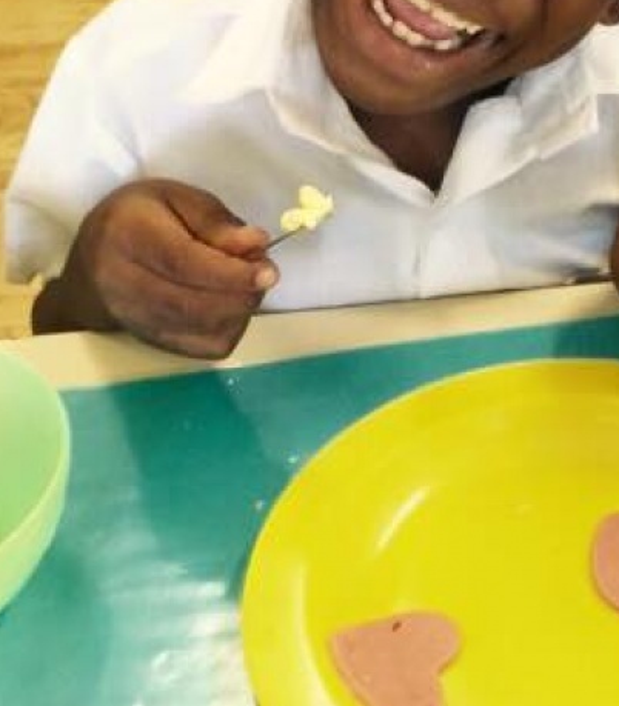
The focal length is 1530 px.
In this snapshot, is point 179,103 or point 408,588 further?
point 179,103

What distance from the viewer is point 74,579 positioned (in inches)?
31.7

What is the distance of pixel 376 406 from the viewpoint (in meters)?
0.88

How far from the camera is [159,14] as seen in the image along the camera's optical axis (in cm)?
104

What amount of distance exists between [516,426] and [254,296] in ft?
0.54

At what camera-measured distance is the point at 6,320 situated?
2085 millimetres

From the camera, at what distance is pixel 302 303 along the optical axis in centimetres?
109

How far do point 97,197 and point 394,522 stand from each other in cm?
36

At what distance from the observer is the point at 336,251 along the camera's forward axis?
1.08 meters

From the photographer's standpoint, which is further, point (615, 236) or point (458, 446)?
point (615, 236)

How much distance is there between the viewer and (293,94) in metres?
1.00

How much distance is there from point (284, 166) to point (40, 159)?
0.54 ft

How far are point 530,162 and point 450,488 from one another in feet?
0.98

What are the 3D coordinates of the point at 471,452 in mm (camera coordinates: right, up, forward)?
(90, -55, 845)

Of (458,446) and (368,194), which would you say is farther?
(368,194)

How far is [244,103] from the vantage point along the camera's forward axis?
3.41 feet

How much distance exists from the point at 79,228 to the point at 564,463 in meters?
0.37

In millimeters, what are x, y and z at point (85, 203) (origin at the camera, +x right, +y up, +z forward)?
(-152, 102, 1056)

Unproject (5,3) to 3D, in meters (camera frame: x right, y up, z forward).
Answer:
(-0.53, 0.61, 2.69)

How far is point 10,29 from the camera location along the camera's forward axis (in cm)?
262

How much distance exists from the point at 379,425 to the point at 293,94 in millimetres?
261
